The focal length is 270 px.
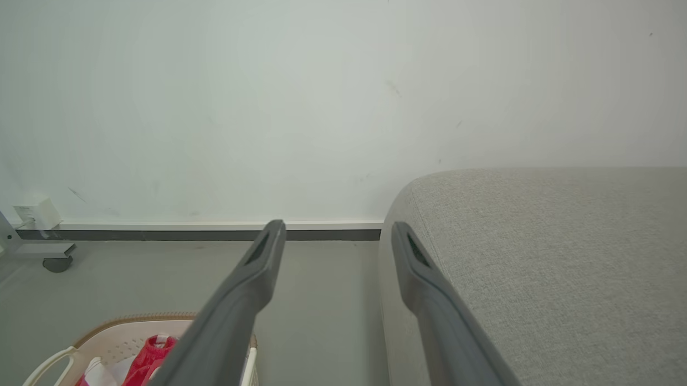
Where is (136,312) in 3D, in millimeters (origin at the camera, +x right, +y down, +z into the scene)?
(-502, 288, 608)

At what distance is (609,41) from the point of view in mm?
547

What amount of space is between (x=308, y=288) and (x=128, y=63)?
665 millimetres

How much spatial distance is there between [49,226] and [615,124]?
62.98 inches

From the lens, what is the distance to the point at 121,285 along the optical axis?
2.231ft

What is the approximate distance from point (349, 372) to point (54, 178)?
3.204 feet

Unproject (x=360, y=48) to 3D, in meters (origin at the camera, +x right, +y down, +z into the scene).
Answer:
(0.034, -0.299, 0.576)

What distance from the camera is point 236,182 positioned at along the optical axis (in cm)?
73.8

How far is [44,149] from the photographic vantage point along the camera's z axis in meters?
0.70

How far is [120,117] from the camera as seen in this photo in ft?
2.15

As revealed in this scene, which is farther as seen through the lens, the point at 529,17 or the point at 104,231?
the point at 104,231

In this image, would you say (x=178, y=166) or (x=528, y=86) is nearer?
(x=528, y=86)

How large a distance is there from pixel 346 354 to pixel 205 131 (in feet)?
2.01

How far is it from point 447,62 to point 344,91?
0.741 feet

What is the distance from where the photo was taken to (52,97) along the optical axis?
63.1 centimetres

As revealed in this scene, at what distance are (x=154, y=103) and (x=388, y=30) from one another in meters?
0.56

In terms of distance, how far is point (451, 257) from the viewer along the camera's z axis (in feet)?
0.95

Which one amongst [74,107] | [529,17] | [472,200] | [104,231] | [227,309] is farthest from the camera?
[104,231]

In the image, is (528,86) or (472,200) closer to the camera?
(472,200)

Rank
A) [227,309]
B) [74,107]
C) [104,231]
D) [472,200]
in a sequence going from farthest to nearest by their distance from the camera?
[104,231] > [74,107] > [472,200] > [227,309]

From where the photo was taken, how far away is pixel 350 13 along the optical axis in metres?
0.55

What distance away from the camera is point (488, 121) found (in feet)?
2.11

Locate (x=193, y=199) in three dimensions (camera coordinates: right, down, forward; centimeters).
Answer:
(-43.6, 1.9, 76.9)
